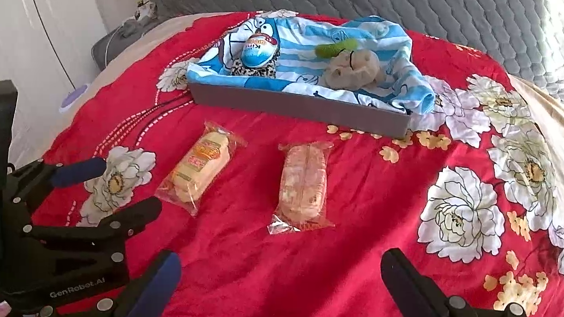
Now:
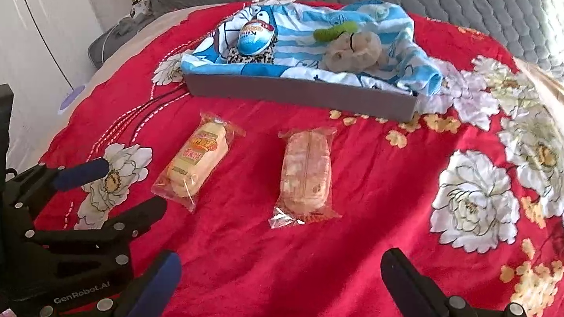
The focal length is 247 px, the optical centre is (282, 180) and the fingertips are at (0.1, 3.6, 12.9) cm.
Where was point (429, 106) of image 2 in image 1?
[421, 124]
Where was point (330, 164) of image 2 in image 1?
[326, 177]
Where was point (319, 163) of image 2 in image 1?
[316, 175]
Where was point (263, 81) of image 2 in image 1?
[265, 95]
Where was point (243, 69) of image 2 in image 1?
[247, 82]
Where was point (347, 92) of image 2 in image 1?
[344, 108]
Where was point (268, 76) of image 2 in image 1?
[271, 89]
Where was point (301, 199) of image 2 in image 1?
[298, 208]
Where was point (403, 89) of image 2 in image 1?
[397, 108]
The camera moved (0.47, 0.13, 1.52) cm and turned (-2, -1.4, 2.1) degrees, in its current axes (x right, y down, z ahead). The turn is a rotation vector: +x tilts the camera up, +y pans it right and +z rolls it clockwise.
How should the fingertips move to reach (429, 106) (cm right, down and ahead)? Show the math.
Same point in image 1: (421, 124)
Lens distortion: too large to triangulate
Depth by eye ≈ 23.6 cm
Right of the camera ≈ 16.7 cm
Down from the camera ≈ -8.4 cm
From the fingertips = (right, down, depth) - fingertips = (16.7, -8.4, 23.6) - (0.1, 3.6, 12.9) = (16.6, -12.0, 10.7) cm
Is that point where the fingertips would close? no
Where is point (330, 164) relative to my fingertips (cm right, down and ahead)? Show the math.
Same point in image 1: (326, 177)
Lens distortion: small
Without the rotation = (326, 177) rotated by (2, 1.4, -2.1) degrees = (332, 167)
Parallax in y = 167 - 164 = 3 px, too small to triangulate
Depth by eye ≈ 20.2 cm
Right of the camera = (x - centre x) × depth / focal length = (330 - 282) × 20.2 / 247 = 3.9 cm
Down from the camera = (y - centre y) × depth / focal length = (164 - 180) × 20.2 / 247 = -1.3 cm
From the fingertips = (right, down, depth) - fingertips = (3.9, -1.3, 20.2) - (0.1, 3.6, 12.9) = (3.8, -4.9, 7.3) cm
Is that point where the fingertips would close? no
